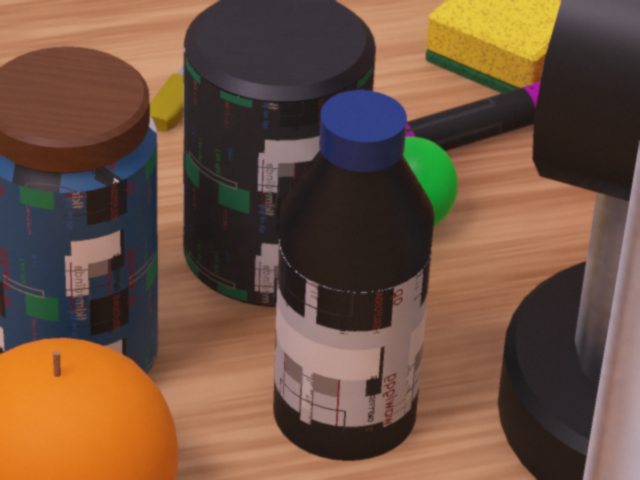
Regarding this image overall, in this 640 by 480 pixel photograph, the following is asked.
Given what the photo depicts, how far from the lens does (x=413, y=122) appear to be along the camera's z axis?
40.26 inches

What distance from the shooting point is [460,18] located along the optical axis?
106.8 centimetres

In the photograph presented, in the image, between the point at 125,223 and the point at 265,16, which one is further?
the point at 265,16

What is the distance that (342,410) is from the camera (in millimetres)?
870

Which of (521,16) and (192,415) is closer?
(192,415)

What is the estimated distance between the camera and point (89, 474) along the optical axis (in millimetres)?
793

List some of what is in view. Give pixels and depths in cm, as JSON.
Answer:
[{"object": "can", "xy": [257, 127], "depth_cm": 89.0}]

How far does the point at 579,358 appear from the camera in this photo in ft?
2.897

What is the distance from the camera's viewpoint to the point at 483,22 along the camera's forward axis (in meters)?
1.067

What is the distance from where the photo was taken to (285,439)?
0.895 m

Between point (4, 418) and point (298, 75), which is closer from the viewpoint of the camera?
point (4, 418)

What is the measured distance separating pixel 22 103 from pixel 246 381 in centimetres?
15.3

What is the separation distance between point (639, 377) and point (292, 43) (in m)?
0.316

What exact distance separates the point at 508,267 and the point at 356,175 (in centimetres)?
17.6

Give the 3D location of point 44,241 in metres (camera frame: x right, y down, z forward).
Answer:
(-0.099, 0.001, 0.845)

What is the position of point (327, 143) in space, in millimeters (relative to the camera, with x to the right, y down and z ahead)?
(3, -33, 815)

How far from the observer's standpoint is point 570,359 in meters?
0.884

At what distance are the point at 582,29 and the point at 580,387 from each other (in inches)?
6.25
